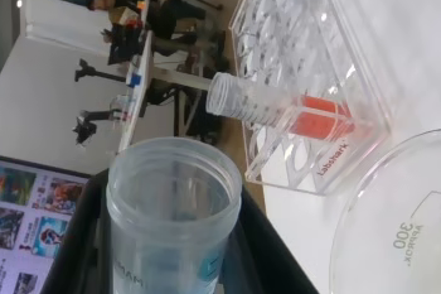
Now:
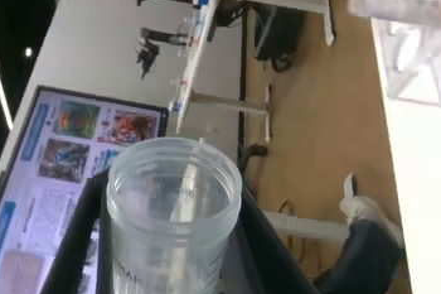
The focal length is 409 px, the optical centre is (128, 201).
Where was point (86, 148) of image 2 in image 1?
[20, 214]
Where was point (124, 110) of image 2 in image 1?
[60, 178]
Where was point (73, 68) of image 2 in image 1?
[11, 136]
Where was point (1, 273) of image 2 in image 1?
out of view
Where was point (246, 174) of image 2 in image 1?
hidden
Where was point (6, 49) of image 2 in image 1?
out of view
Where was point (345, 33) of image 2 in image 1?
hidden
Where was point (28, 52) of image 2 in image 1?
out of view
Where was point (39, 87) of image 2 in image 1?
out of view
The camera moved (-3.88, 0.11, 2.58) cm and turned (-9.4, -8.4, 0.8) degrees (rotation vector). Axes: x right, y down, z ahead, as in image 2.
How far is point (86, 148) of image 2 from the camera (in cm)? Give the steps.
Same point in image 1: (20, 214)
Lens distortion: small
Corrected for the turn = (20, 214) rotated by (9.4, 8.4, -0.8) degrees = (81, 148)
Parallax in x = 81 - 86 = -5 px, too small to triangulate
Depth: about 328.6 cm
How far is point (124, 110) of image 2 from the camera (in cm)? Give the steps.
Same point in image 1: (60, 178)
Lens distortion: small
Corrected for the turn = (60, 178) rotated by (9.4, 8.4, -0.8) degrees = (119, 111)
Parallax in x = 119 - 124 = -5 px, too small to triangulate
Depth: about 345.3 cm
